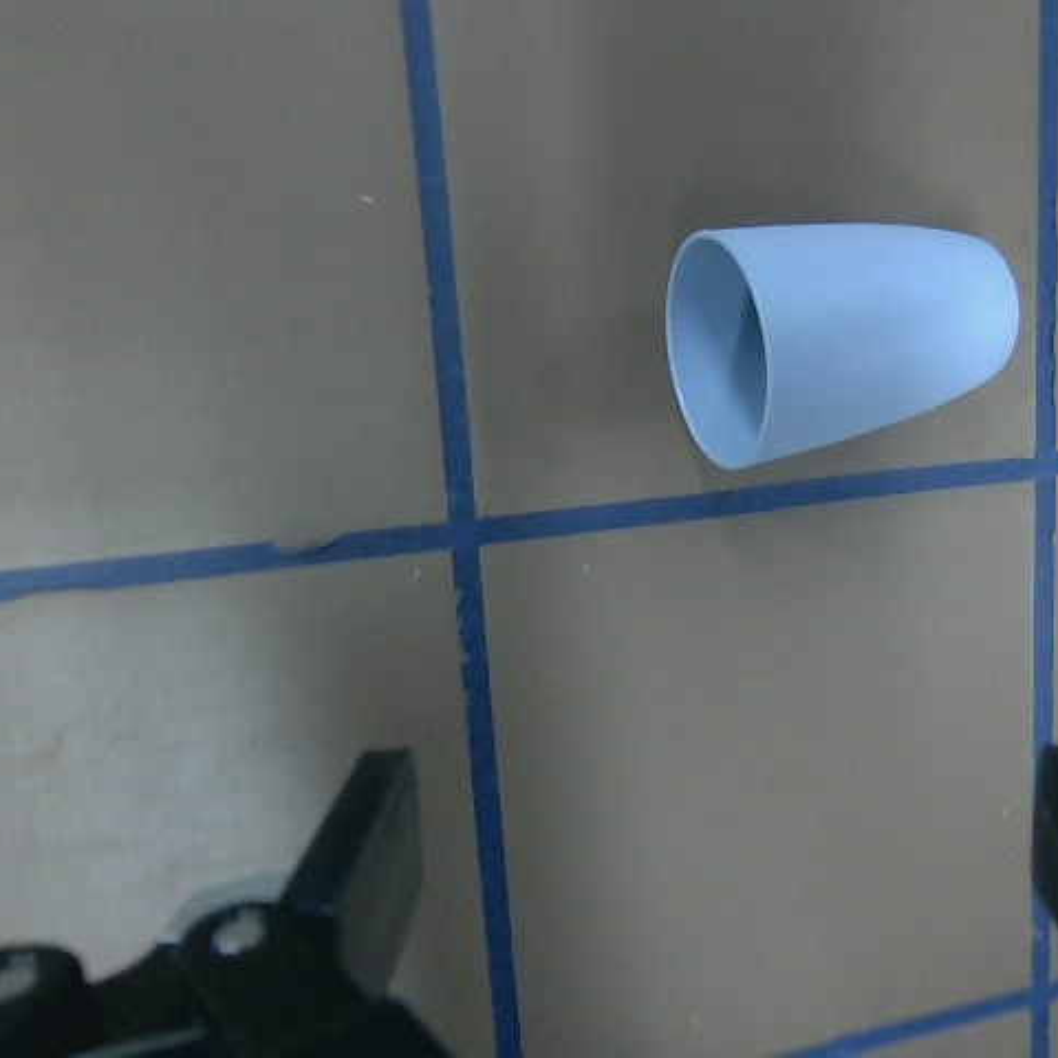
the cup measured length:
4.8in.
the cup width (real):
2.7in.
